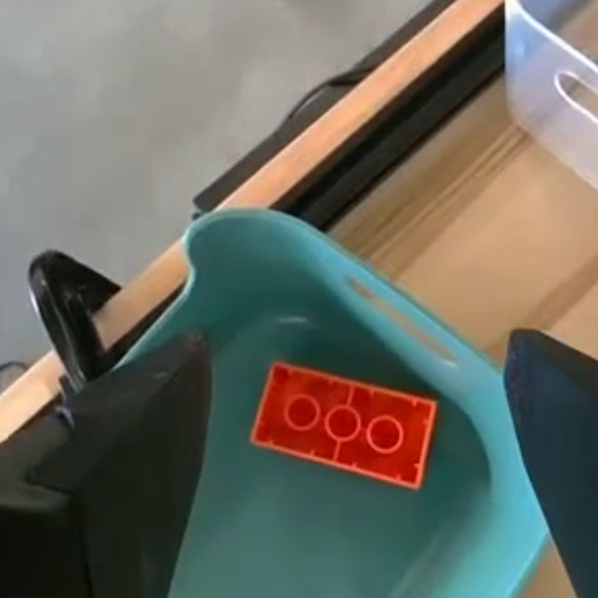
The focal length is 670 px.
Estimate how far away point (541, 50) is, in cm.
24.2
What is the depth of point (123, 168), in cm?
130.7
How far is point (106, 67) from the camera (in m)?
1.394
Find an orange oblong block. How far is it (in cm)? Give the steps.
Pixel: (350, 425)
Opposite edges: (261, 403), (428, 445)
Apparent span = √((428 - 261)² + (445 - 403)²) = 172 px
Physical span ≈ 6.5 cm
Distance from the camera = focal length × physical span / apparent span = 670 × 6.5 / 172 = 25.3 cm
